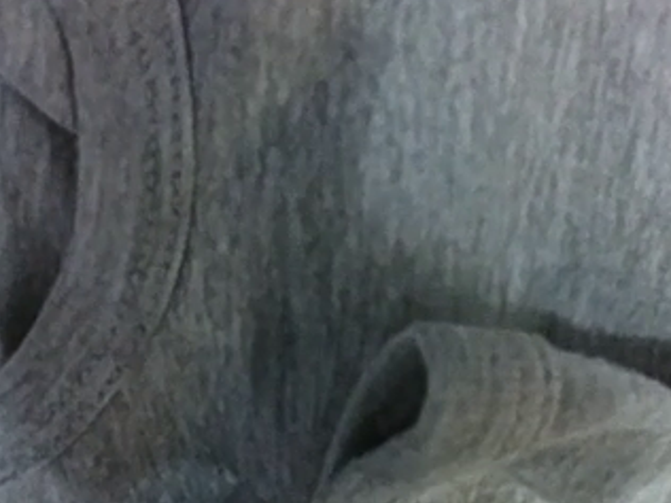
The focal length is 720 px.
the ribbed neckline located at (134, 151) camera distance:
9.5 centimetres.
the spot at pixel (88, 168) depth (from camera):
9.5 centimetres.
the spot at pixel (536, 141) to the spot at pixel (623, 451) straight line:
5.2 centimetres.
the spot at pixel (601, 410) depth (from camera):
10.6 centimetres.
range to the spot at pixel (536, 141):
10.2 centimetres.
distance from camera to the spot at pixel (623, 451):
11.0 centimetres.
the spot at pixel (85, 35) camera depth:
9.1 centimetres.
